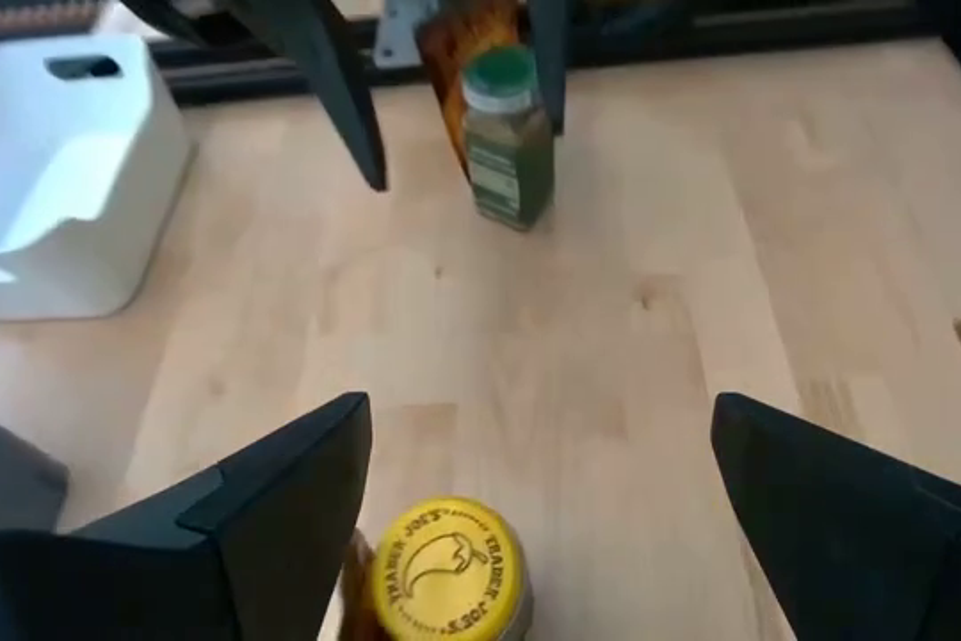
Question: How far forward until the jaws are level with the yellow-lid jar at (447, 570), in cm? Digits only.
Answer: 4.6

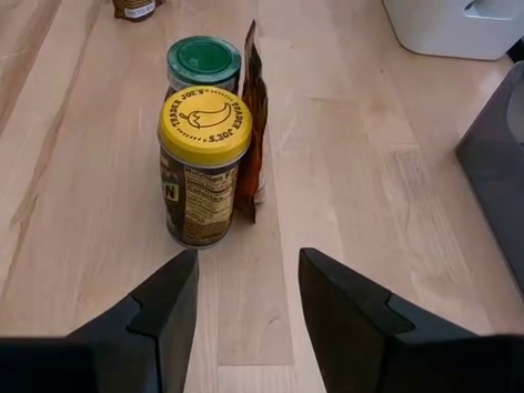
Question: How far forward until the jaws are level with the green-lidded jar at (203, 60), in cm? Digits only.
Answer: 13.3

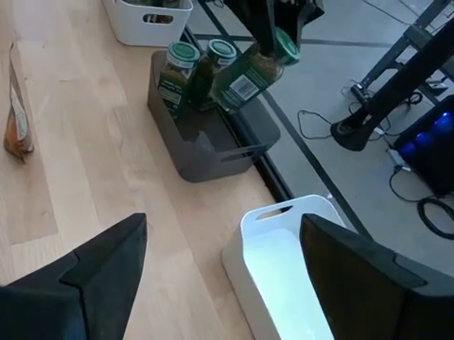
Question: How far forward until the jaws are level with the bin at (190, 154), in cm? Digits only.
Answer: 28.6

